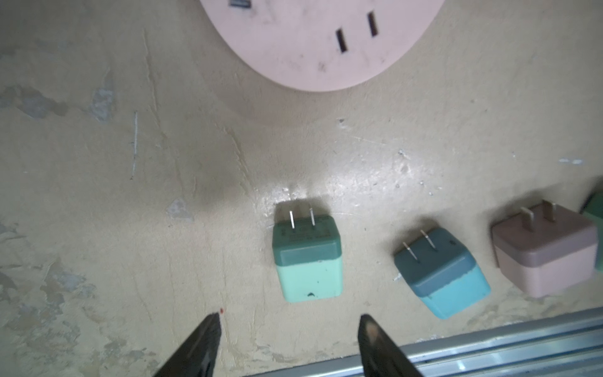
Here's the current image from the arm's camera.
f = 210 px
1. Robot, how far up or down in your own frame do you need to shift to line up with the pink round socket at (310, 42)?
Up 9.6 cm.
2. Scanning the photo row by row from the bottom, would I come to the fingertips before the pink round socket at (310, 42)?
Yes.
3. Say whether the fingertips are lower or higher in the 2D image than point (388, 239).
Lower.
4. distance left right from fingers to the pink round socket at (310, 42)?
Right 0.9 cm.
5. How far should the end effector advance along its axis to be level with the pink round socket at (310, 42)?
Around 3.5 cm.
